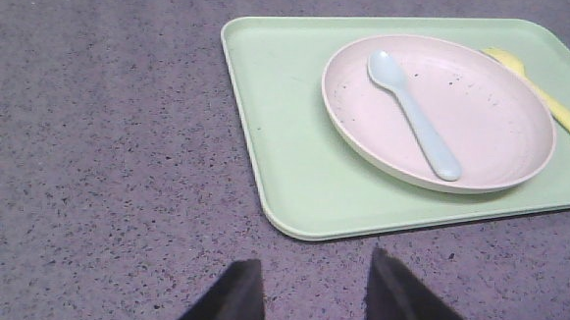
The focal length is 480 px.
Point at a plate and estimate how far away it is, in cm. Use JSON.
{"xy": [487, 113], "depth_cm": 44.4}
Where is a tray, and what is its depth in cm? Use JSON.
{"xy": [321, 193], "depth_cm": 35.2}
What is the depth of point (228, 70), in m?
0.438
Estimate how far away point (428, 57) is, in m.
0.478
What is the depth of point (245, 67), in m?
0.442
